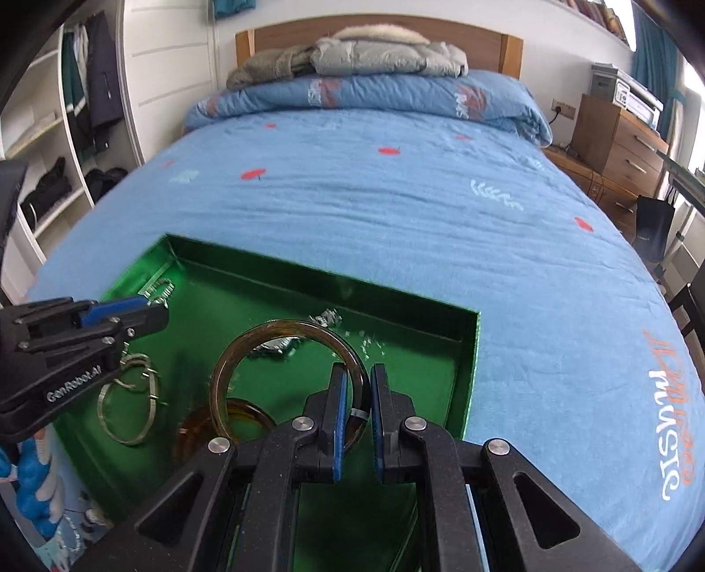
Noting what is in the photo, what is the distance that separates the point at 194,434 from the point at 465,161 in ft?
1.886

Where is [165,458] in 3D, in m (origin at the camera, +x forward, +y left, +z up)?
(0.119, 0.125, -0.102)

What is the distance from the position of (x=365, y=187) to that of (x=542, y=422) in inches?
13.11

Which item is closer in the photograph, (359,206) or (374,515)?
(374,515)

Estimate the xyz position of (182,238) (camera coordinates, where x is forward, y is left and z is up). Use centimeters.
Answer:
(21.7, 17.0, 6.0)

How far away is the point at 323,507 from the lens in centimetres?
11.3

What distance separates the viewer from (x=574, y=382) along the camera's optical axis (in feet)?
0.514

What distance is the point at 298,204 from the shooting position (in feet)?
1.023

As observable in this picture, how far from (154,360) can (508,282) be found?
31.6cm

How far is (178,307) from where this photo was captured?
20.1 centimetres

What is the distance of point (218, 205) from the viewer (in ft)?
1.050

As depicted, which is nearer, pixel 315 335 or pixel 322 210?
pixel 315 335

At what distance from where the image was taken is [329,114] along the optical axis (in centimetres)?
73.9

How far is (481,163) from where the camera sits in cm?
46.2

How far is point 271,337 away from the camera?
12.8cm

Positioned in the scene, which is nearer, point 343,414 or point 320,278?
point 343,414

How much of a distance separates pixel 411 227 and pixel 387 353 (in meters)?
0.161
